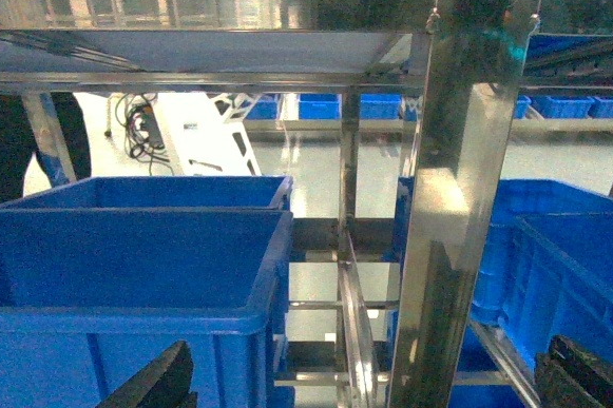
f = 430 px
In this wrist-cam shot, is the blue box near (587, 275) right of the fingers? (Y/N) Y
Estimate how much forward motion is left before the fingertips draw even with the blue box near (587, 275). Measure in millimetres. 265 millimetres
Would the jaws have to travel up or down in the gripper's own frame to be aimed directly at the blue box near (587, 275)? down
